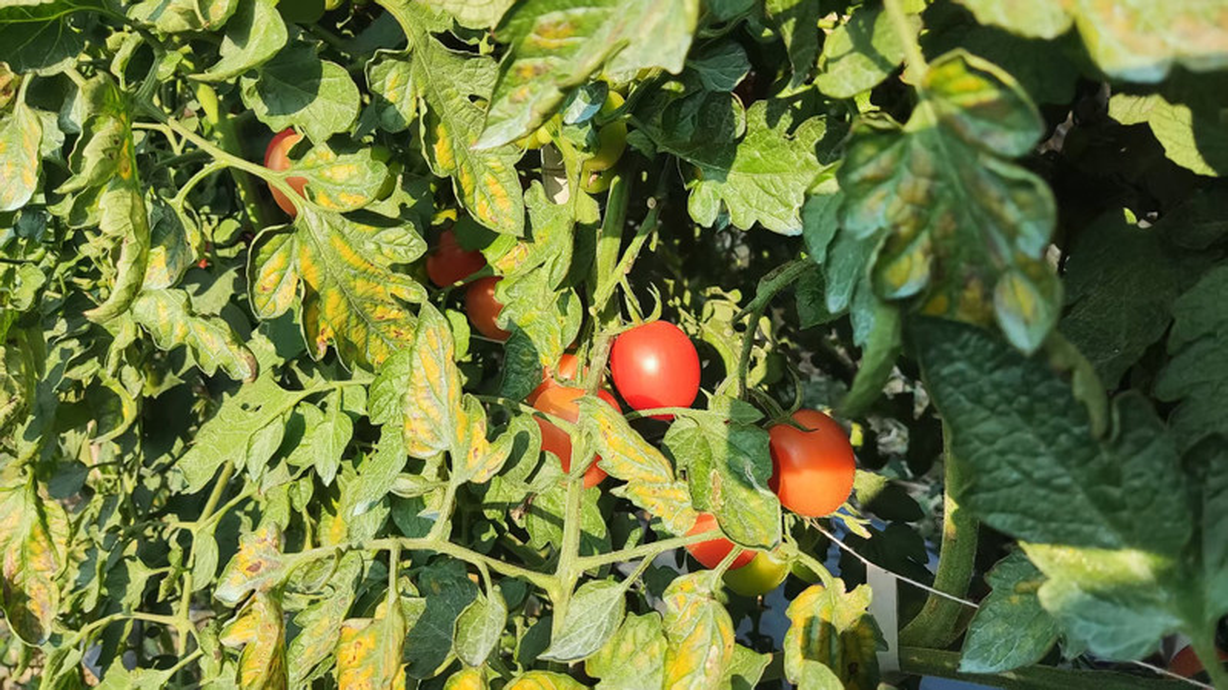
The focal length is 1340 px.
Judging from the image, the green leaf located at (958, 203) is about 4 inches long.
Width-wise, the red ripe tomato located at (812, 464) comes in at 2 inches.
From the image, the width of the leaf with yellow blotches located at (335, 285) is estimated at 3 inches.
